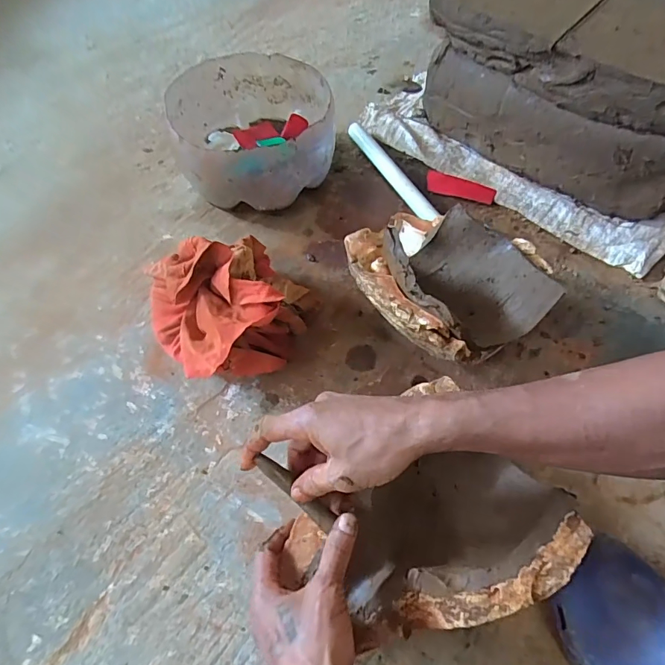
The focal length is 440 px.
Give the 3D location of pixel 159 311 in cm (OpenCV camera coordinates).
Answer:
(-20.3, -2.5, 52.2)

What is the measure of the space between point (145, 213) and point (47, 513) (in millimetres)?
435

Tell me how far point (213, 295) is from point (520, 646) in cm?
44.2

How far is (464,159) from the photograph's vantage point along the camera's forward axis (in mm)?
729

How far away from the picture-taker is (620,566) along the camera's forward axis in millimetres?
387

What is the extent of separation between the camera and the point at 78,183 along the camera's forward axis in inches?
28.44

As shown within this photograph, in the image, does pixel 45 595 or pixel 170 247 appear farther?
pixel 170 247

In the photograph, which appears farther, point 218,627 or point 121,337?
point 121,337

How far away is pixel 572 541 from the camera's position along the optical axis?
34.5 centimetres

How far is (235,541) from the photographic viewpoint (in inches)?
17.77

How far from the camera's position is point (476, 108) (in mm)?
682

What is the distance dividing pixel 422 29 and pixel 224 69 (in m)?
0.550

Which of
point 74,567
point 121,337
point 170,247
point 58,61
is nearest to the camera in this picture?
point 74,567

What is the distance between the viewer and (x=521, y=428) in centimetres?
30.2

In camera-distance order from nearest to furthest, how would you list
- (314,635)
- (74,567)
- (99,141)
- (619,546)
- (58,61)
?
(314,635), (619,546), (74,567), (99,141), (58,61)

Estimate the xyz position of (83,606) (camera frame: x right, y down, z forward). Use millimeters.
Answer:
(-237, 261, 424)

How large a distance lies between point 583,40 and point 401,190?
0.914ft

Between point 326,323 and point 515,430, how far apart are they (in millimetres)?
316

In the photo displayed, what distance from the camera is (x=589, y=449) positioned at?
29.4cm

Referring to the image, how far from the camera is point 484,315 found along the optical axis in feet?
1.730

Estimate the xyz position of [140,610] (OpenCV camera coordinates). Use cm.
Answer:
(-18.3, 26.4, 42.3)

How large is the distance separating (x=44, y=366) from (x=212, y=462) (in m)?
0.251

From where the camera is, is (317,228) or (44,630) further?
(317,228)
